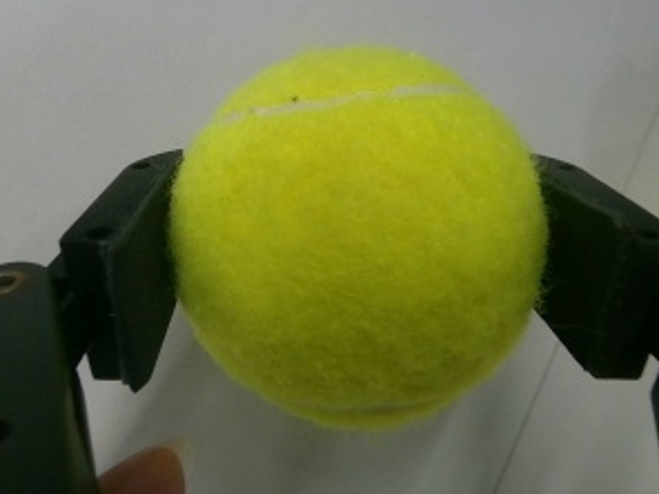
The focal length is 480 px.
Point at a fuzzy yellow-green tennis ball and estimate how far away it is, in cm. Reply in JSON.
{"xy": [359, 216], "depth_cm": 6.5}
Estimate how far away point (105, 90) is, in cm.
13.2
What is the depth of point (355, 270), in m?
0.065
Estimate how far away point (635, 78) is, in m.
0.159
